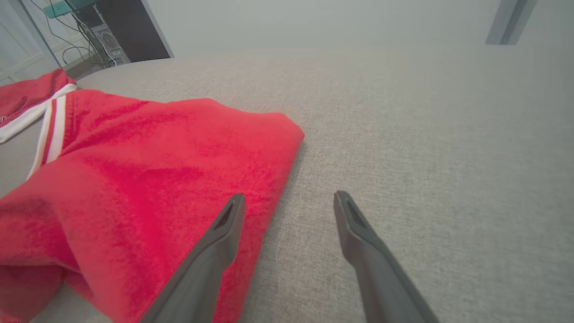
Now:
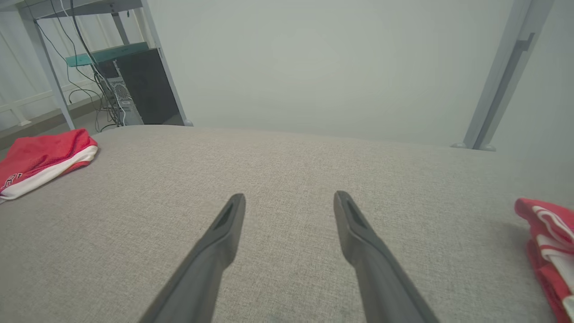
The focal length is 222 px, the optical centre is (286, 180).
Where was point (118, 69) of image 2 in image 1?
[100, 15]
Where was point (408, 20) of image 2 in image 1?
out of view
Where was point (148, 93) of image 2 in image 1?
[137, 39]
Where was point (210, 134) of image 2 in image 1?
[188, 54]
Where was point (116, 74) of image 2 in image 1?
[100, 21]
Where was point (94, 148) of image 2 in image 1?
[72, 86]
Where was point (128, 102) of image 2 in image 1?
[118, 51]
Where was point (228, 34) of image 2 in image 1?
out of view
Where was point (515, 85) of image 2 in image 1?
out of view
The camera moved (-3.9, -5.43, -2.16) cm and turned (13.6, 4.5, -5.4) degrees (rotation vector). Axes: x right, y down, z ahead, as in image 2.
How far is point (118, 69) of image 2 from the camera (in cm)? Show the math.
Same point in image 1: (100, 15)
Lens distortion: too large to triangulate
Depth ≈ 127.2 cm
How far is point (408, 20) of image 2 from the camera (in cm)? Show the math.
Same point in image 1: out of view, so can't triangulate
Depth ≈ 49.1 cm
